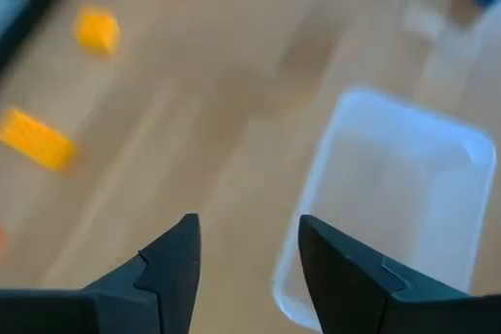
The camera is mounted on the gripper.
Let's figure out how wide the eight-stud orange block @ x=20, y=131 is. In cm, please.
Around 3.1 cm

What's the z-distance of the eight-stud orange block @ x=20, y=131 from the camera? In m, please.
Around 0.283 m

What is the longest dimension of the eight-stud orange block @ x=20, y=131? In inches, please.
Around 2.6 in

